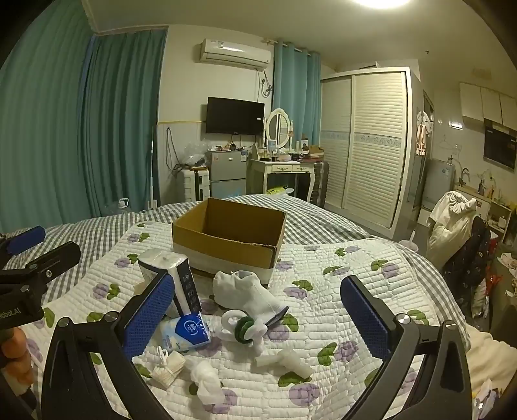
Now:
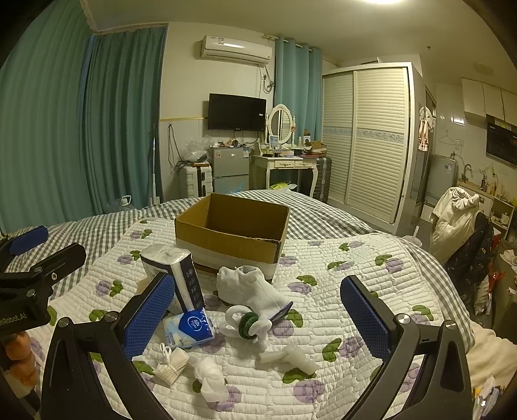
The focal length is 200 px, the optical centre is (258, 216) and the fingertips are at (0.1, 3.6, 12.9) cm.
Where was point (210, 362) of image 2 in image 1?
[206, 366]
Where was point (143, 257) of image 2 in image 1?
[140, 260]
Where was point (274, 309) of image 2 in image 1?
[269, 313]
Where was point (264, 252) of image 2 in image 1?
[260, 257]
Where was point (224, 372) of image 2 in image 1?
[220, 376]
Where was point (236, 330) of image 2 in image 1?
[232, 335]
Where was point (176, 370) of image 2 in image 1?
[173, 373]
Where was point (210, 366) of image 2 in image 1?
[206, 369]
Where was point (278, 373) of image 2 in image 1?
[274, 377]
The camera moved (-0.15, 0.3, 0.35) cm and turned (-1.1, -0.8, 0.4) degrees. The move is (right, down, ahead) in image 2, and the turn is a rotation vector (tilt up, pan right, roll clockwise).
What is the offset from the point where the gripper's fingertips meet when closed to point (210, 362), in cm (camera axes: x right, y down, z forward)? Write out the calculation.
Same point in image 1: (206, 366)
Lens distortion: too large to triangulate
Depth by eye ~ 21.1 cm
Right of the camera ~ -6.5 cm
Down from the camera ~ 19.8 cm
Offset = (right, down, depth) - fingertips = (-6.5, 19.8, 21.1) - (0.1, 3.6, 12.9) = (-6.6, 16.2, 8.2) cm
Between the fingers? no
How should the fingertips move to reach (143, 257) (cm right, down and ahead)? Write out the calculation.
Same point in image 1: (140, 260)
Lens distortion: too large to triangulate
Depth by eye ~ 26.6 cm
Right of the camera ~ -17.6 cm
Down from the camera ~ 6.2 cm
Offset = (right, down, depth) - fingertips = (-17.6, 6.2, 26.6) - (0.1, 3.6, 12.9) = (-17.7, 2.6, 13.7) cm
Between the fingers? no
